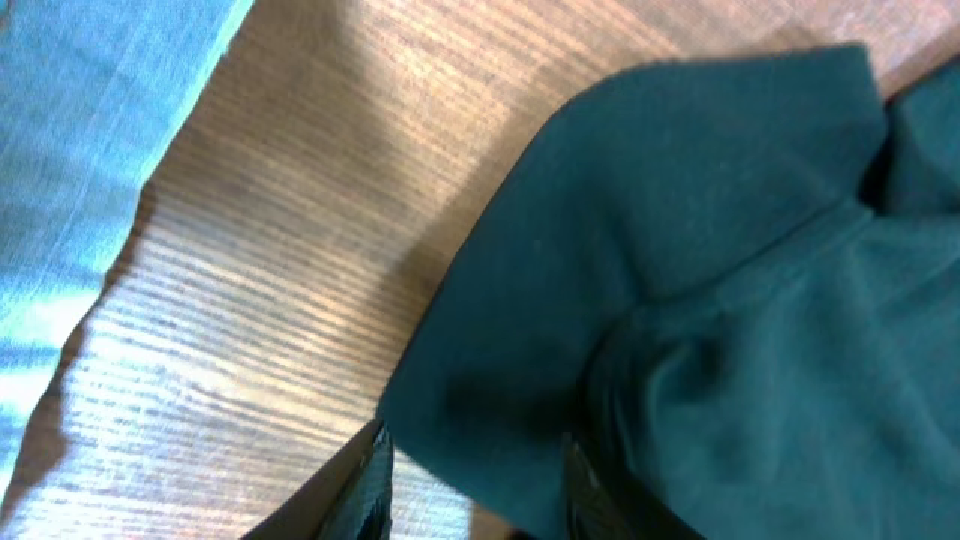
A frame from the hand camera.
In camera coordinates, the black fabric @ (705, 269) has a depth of 156 mm.
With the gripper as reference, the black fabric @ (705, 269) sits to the right.
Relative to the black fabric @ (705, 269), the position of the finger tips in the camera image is lower.
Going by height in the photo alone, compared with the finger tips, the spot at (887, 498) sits lower.
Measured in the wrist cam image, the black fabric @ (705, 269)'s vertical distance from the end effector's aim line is 4 mm up.
